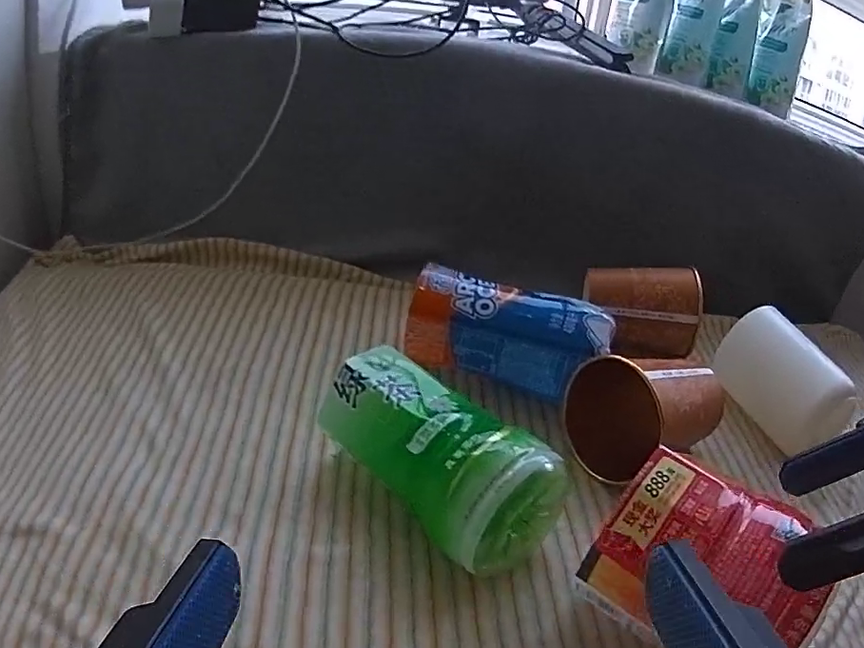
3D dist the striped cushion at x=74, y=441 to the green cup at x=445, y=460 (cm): 21.2
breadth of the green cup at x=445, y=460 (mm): 55
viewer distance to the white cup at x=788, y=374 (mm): 335
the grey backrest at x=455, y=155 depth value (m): 0.449
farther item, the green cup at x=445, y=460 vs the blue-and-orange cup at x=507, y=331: blue-and-orange cup
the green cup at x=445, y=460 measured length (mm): 124
